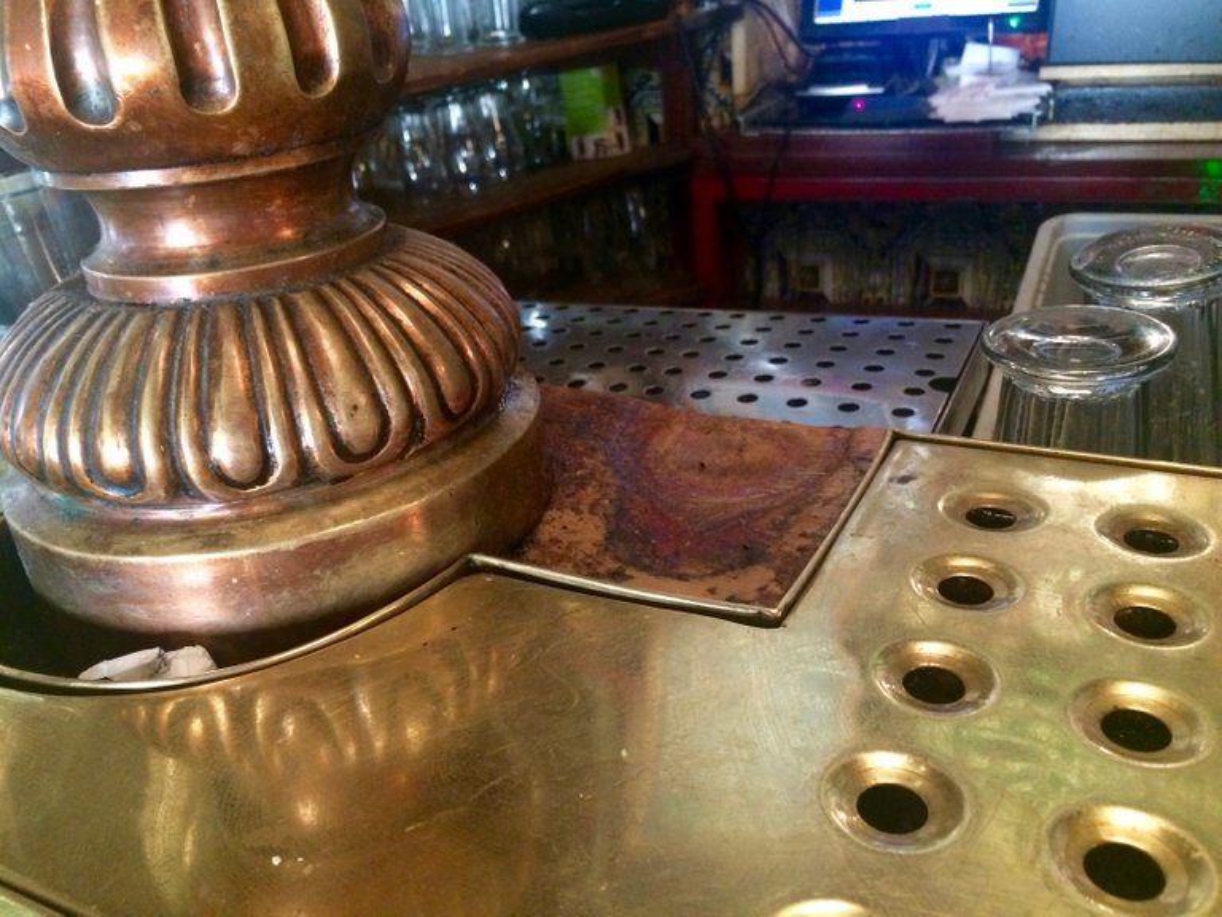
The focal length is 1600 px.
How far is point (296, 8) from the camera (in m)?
0.516
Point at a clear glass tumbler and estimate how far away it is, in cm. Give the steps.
Location: (1078, 376)
Edge pixels: (1001, 379), (1168, 365)
Apparent size = √((1168 − 1001)² + (379 − 365)²) = 168 px
Real size ≈ 6.4 cm
Depth = focal length × real size ÷ apparent size = 1600 × 6.4 ÷ 168 = 61.0 cm
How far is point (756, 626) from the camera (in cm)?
49.2
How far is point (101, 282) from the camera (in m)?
0.559
